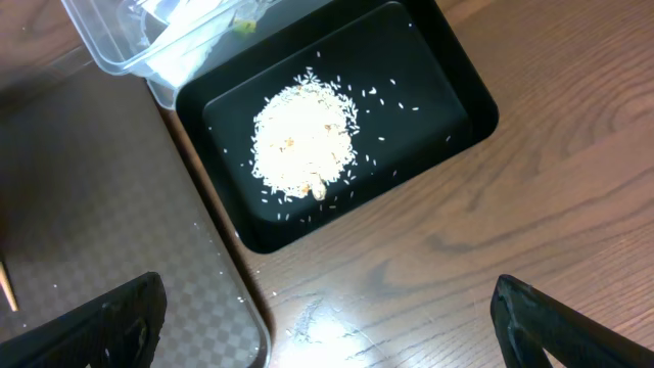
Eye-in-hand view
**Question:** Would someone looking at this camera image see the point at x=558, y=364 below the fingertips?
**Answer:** yes

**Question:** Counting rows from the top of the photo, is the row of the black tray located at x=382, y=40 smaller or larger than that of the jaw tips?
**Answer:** smaller

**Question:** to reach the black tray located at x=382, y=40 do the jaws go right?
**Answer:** yes

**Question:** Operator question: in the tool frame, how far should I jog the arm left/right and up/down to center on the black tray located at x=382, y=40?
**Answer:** 0.060 metres to the right; 0.063 metres up

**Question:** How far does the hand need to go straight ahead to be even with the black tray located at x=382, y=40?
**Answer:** about 0.311 metres

